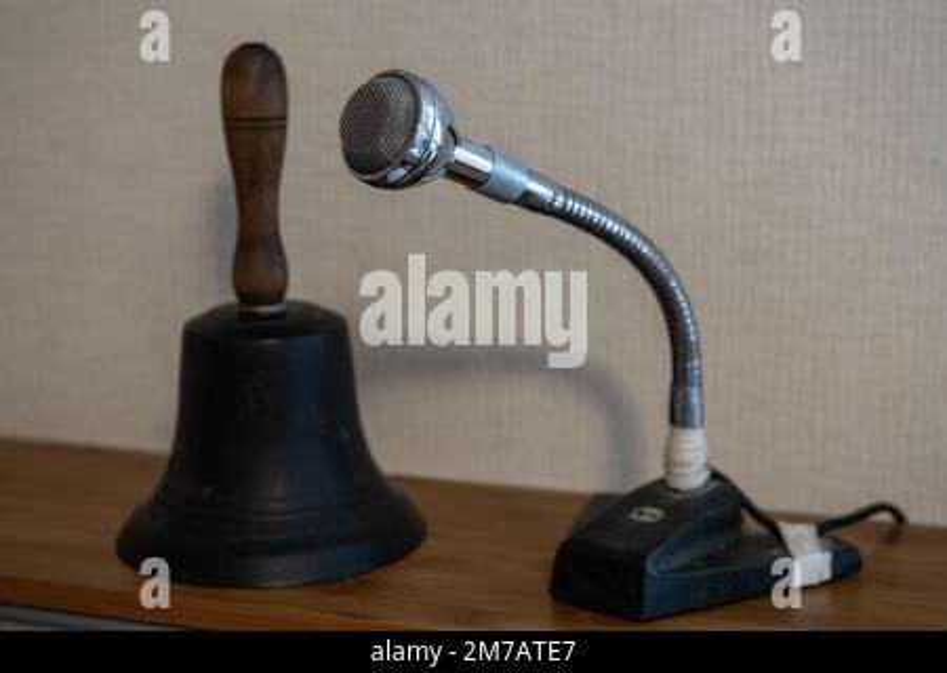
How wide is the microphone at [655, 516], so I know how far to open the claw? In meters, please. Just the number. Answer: 0.131
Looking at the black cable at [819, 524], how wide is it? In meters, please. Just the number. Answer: 0.005
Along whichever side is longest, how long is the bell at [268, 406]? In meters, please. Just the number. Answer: 0.257
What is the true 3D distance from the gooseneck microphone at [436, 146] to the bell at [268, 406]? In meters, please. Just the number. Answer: 0.185
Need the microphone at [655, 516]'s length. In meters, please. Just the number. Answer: 0.289
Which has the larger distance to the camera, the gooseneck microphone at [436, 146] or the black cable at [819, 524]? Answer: black cable
